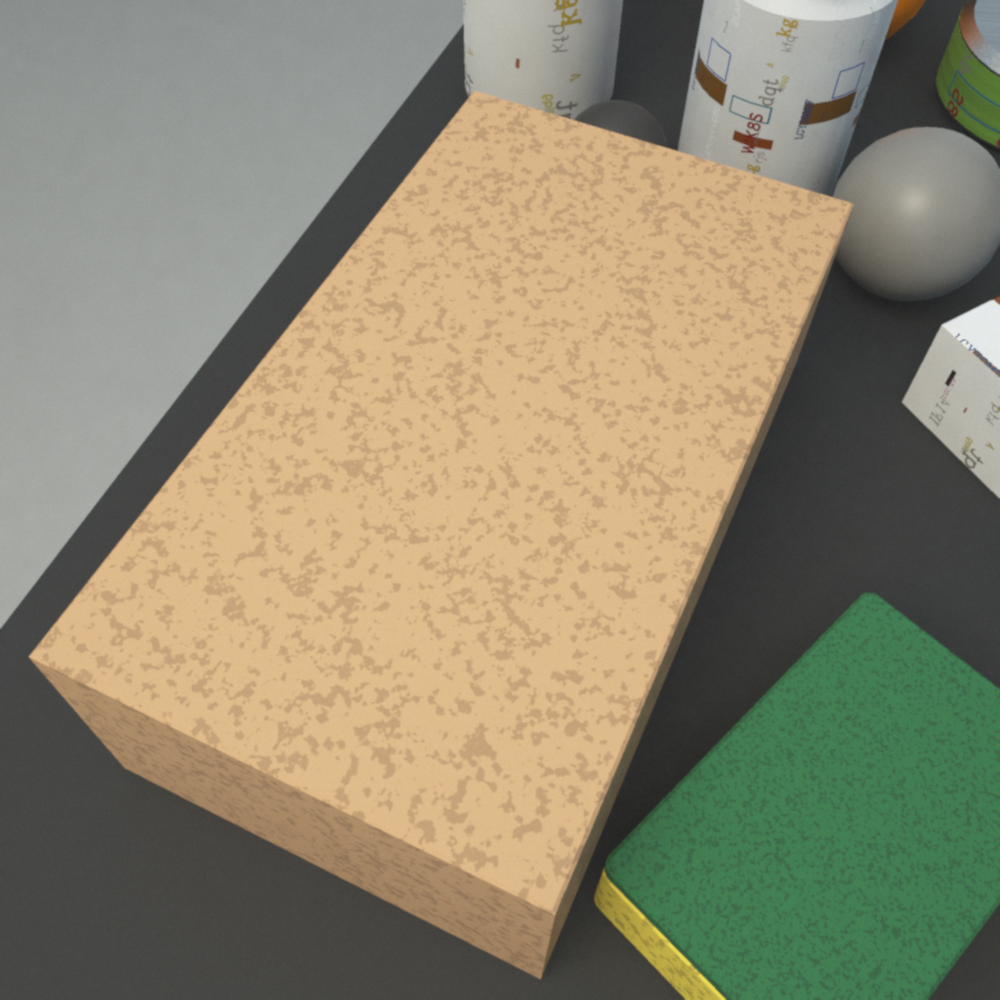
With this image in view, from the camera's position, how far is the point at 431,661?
21.8 cm

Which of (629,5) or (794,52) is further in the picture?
(629,5)

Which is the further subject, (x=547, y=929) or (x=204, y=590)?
(x=204, y=590)

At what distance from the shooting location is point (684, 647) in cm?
29.8

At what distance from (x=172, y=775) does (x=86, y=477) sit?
4.004 ft

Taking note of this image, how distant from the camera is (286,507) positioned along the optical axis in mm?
239

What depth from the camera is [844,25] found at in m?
0.318

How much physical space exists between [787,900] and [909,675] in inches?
2.55

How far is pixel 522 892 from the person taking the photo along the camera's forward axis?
0.633ft

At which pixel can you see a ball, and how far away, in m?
(919, 214), 0.329 m

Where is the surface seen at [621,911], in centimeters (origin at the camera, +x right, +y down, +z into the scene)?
(2.8, 9.5, 24.2)

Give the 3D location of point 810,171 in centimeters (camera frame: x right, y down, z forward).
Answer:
(10.8, -11.4, 36.4)

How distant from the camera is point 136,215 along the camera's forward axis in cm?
165.6

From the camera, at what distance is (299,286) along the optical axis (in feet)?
1.230

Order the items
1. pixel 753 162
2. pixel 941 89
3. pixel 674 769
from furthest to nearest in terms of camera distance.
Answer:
pixel 941 89 > pixel 753 162 > pixel 674 769

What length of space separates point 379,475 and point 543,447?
0.039 metres

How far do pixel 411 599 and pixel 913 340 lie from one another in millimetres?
225

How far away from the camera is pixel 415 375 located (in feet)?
0.857
